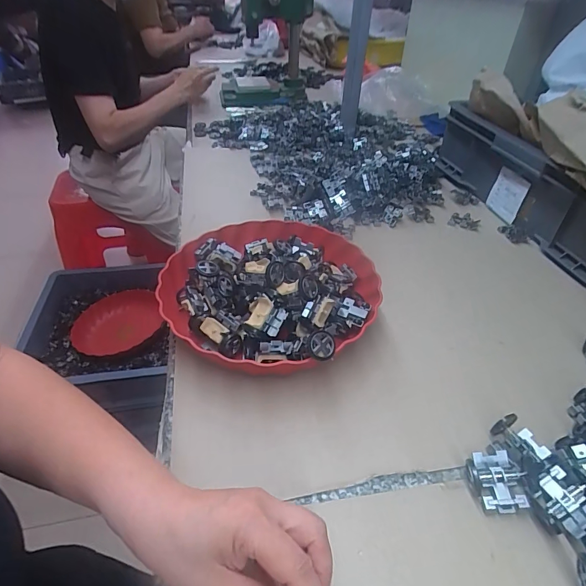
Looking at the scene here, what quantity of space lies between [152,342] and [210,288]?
68.3 cm

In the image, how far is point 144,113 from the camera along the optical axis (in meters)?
1.09

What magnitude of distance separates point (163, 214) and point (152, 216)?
0.117 feet

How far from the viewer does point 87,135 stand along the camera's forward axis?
1.14 meters

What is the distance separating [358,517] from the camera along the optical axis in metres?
0.30

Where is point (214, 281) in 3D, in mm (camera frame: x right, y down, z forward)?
(-92, -14, 455)

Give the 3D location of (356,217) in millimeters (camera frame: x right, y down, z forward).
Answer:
(104, -122, 637)

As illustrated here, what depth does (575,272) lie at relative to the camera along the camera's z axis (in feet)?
1.77

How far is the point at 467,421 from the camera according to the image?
36.9cm

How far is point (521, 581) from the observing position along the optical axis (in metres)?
0.28

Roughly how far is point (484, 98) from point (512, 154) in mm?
114

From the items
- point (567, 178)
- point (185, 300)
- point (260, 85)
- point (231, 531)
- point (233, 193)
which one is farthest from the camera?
point (260, 85)

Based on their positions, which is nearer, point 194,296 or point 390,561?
point 390,561

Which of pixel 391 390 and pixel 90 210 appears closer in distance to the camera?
pixel 391 390

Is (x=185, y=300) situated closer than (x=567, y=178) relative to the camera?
Yes

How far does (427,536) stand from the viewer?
0.974 feet

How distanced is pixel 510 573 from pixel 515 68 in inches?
41.39

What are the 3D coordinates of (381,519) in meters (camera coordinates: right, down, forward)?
(0.069, 0.176, 0.304)

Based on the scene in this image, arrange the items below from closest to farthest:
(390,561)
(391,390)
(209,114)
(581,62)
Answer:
(390,561), (391,390), (581,62), (209,114)

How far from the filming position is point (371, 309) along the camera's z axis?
42.0 centimetres

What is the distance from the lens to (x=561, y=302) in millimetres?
510

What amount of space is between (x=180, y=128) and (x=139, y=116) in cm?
42.2

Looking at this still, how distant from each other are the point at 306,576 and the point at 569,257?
0.55 m
